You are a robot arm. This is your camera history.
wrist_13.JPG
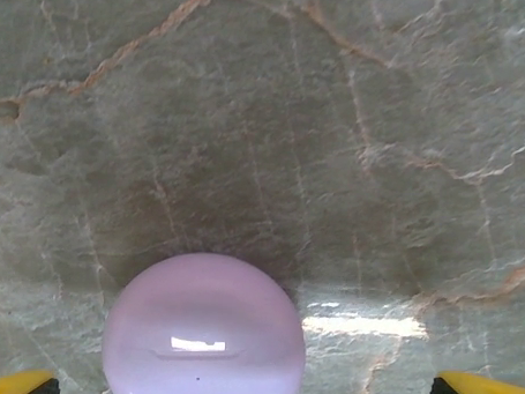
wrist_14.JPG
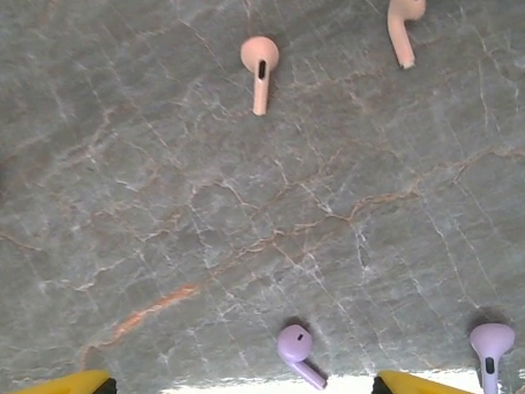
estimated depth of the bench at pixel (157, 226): 22.2cm
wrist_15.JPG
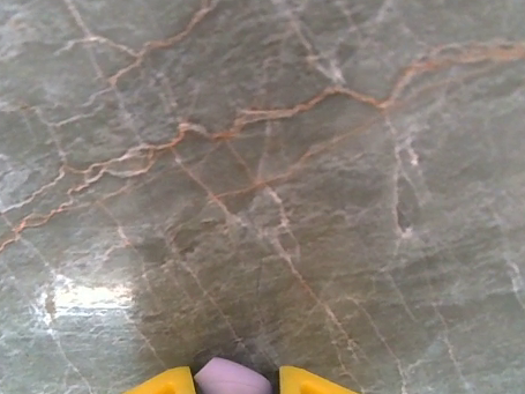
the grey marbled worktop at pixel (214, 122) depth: 7.6cm
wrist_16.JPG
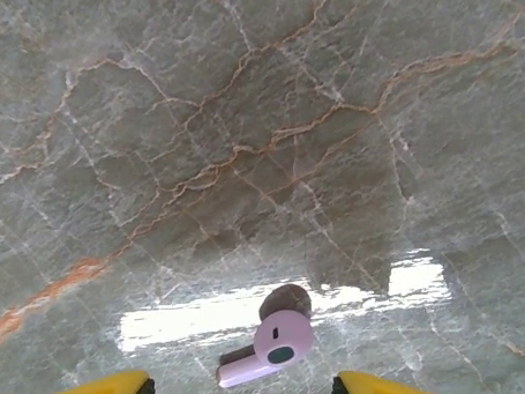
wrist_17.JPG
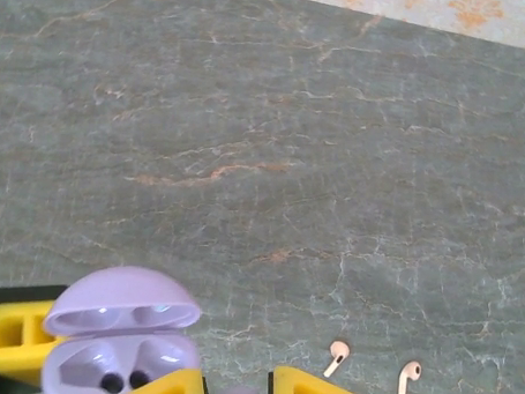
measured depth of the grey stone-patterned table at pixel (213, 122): 51.4cm
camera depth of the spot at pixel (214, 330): 40.8cm
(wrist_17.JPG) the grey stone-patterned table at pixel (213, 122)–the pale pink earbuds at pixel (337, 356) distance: 28.3cm
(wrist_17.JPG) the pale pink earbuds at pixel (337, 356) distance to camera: 38.6cm
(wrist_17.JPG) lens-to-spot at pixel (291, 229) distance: 45.2cm
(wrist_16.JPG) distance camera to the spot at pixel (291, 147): 10.9cm
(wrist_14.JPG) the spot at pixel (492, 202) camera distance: 18.9cm
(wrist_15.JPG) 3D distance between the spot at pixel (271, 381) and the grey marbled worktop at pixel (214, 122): 5.4cm
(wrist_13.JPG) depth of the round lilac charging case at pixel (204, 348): 10.0cm
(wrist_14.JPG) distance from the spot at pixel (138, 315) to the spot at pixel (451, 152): 16.7cm
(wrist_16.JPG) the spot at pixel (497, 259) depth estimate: 11.3cm
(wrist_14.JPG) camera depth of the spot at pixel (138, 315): 22.6cm
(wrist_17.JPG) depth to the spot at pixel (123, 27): 58.5cm
